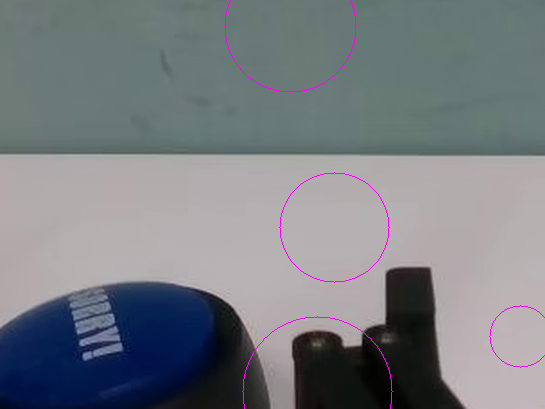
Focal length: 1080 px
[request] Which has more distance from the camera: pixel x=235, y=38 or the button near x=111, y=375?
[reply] pixel x=235, y=38
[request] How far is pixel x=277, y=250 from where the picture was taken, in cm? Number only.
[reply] 43.3
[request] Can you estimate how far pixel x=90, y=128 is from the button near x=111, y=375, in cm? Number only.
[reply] 30.0
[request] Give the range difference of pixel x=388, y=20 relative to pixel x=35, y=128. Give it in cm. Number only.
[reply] -9.4
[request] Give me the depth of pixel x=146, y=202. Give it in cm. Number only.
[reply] 50.2
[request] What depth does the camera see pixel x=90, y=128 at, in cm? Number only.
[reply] 57.1
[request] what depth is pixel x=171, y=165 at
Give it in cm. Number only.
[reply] 54.1
